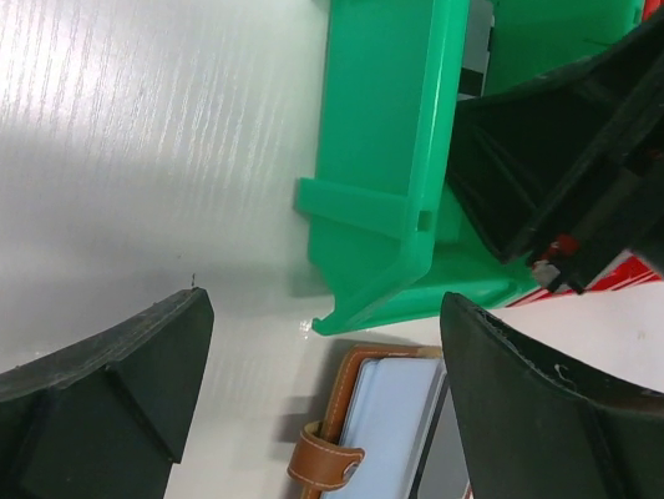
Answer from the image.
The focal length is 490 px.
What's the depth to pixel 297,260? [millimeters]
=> About 224 millimeters.
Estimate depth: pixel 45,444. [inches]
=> About 2.7 inches.
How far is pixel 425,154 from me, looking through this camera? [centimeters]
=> About 15.4 centimeters.
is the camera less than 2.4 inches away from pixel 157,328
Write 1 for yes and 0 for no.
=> 0
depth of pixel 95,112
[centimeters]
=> About 16.6 centimeters.
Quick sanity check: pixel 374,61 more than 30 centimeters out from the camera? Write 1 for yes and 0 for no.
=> 0
